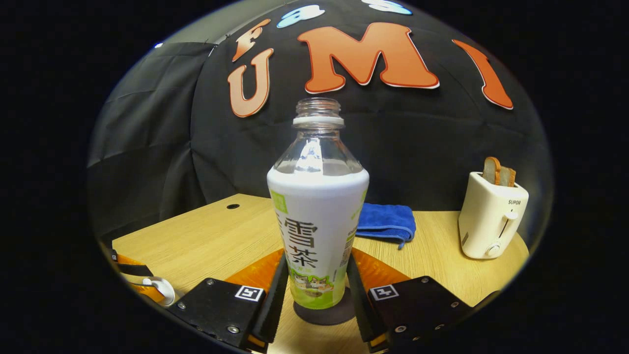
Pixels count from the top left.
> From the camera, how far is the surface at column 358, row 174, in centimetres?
roughly 7.6 cm
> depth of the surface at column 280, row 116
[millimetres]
roughly 440 mm
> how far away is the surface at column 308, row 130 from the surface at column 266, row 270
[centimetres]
roughly 11.3 cm
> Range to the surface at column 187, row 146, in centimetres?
roughly 62.8 cm
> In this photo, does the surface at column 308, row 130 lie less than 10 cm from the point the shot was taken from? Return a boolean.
true
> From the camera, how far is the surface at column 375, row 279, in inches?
roughly 3.2 in
